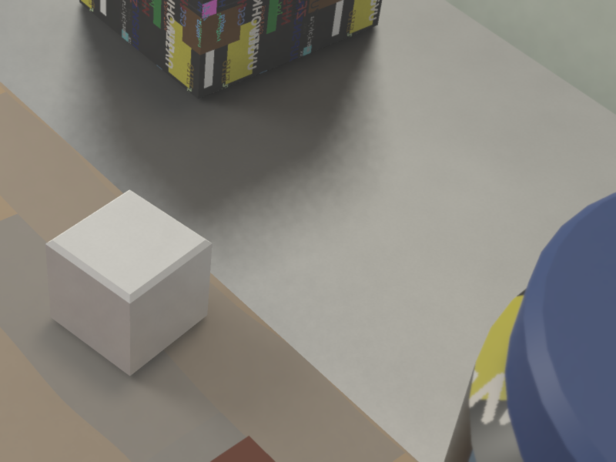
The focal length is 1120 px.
closer to camera: the block at (128, 280) or point (608, 387)?
Answer:
Point (608, 387)
What is the distance between the camera and point (72, 177)?
Answer:
Around 36.4cm
What's the depth of point (249, 53) in this frame?
Answer:
Around 41.0cm
30cm: is point (596, 429) farther than that from the camera? True or false?
Answer:
False
depth check: point (98, 202) vs point (578, 369), which is farther
Answer:
Point (98, 202)
camera to point (115, 104) distance pls
Answer:
Around 39.9cm
